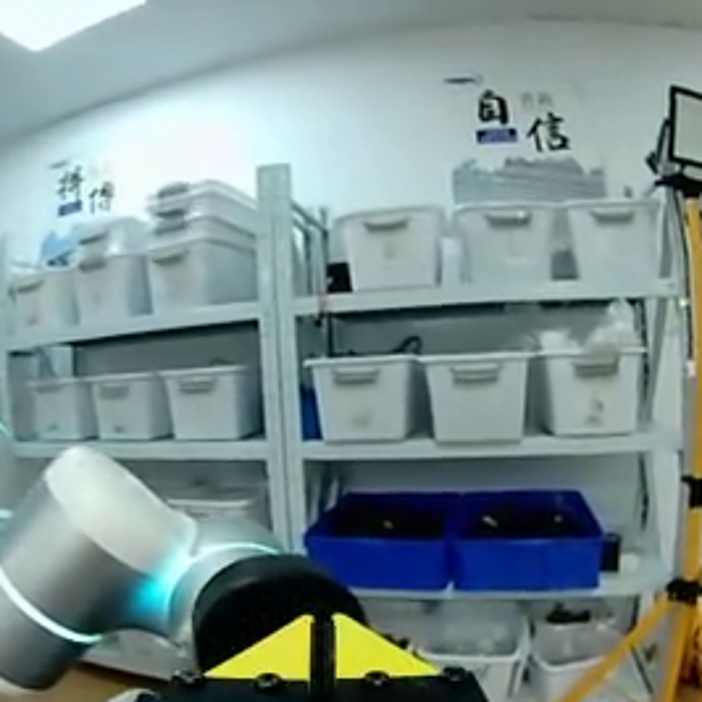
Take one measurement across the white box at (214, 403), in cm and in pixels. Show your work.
Physical size ≈ 23.2 cm
Edges: (211, 366), (217, 440)
Size in the image = √((217 - 211)² + (440 - 366)²) = 74 px
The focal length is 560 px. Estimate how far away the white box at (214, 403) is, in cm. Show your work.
Distance from the camera = focal length · physical size / size in the image = 560 · 23.2 / 74 = 175.6 cm
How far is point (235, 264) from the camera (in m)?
1.78
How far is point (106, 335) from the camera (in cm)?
178.9
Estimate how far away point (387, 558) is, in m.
1.50
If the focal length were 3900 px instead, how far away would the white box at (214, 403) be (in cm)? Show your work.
Distance from the camera = focal length · physical size / size in the image = 3900 · 23.2 / 74 = 1222.7 cm
